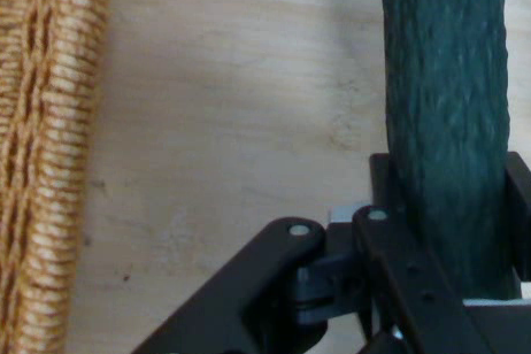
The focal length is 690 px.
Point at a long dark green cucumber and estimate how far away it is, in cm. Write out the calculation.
Pixel: (441, 56)
Opposite edges: (386, 70), (507, 60)
Apparent span = √((507 − 386)² + (70 − 60)²) = 121 px
Physical span ≈ 3.0 cm
Depth = focal length × physical span ÷ apparent span = 690 × 3.0 ÷ 121 = 17.1 cm
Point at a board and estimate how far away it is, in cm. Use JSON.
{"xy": [243, 67], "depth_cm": 24.1}
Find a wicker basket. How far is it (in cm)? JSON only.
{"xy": [29, 104], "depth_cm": 23.0}
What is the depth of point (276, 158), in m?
0.24
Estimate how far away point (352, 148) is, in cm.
24.0
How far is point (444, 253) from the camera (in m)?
0.17
